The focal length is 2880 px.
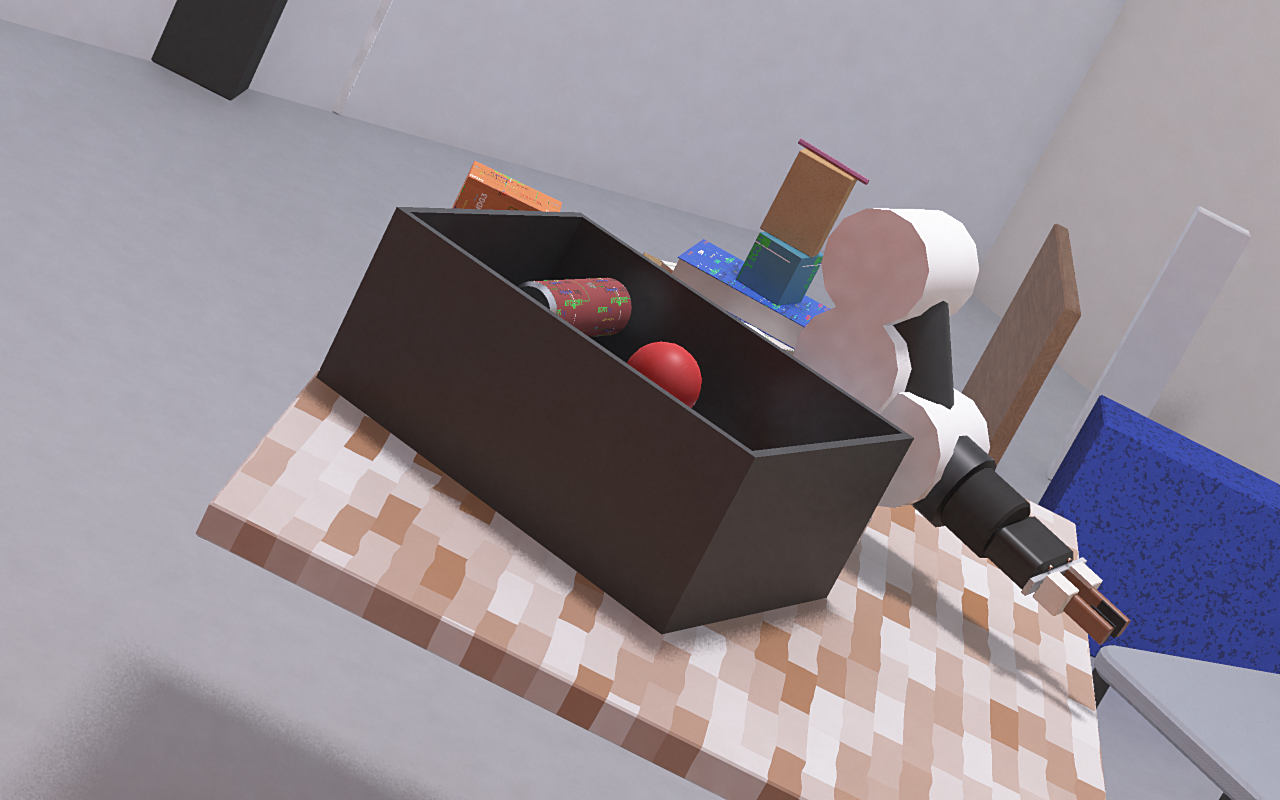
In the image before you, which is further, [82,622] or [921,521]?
[82,622]

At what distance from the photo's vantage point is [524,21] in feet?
20.018

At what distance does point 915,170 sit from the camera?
22.636ft

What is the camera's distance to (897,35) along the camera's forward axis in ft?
21.820

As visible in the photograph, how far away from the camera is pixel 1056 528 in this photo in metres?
3.132

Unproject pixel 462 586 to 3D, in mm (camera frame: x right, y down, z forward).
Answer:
(-138, 145, 2239)

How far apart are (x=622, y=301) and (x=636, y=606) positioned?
0.380 m

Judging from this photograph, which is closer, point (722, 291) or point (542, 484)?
point (542, 484)

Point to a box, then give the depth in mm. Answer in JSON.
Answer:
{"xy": [778, 270], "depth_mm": 2890}

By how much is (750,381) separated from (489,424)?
307 mm

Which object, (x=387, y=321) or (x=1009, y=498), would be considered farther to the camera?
(x=1009, y=498)

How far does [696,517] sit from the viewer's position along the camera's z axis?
231.8cm

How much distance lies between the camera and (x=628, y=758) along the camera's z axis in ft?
12.481

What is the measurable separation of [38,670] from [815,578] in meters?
1.128

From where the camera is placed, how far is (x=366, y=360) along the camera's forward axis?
8.119ft

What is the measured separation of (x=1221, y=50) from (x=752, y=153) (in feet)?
3.699

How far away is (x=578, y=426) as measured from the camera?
2.370 m

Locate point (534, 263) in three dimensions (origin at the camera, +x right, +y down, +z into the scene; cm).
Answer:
(-9.8, -12.7, 267.8)
